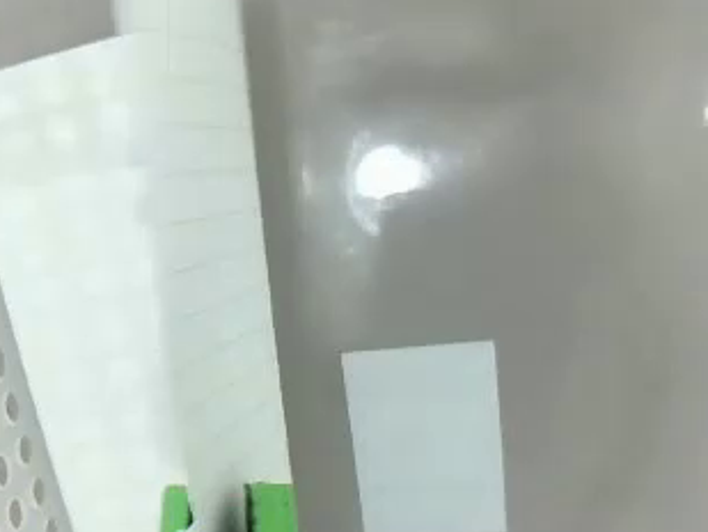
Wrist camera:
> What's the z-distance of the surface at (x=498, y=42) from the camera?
0.172 m.
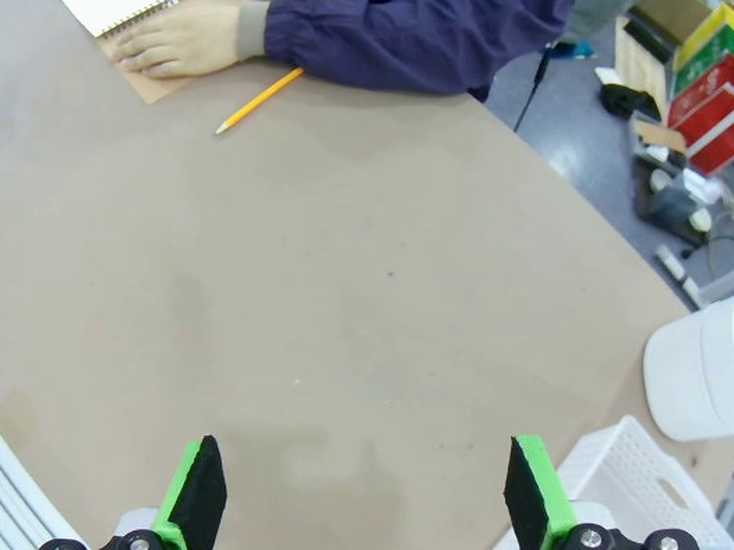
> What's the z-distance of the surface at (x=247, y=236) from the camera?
0.449 m.
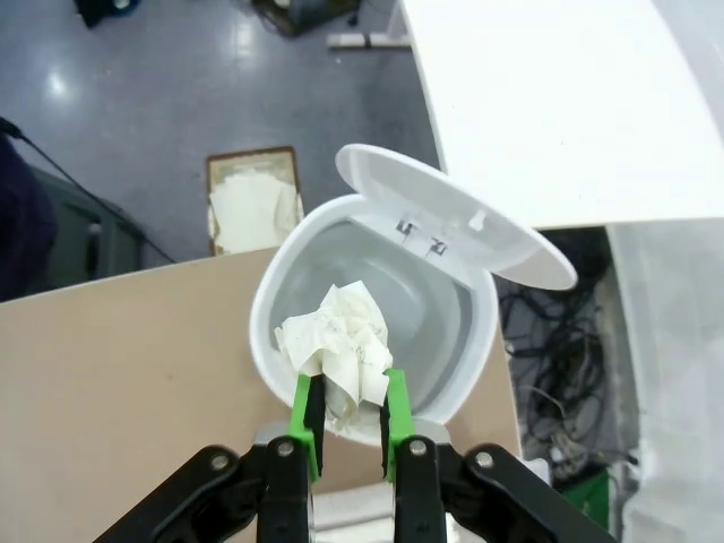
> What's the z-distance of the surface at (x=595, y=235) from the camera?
1.349 m.
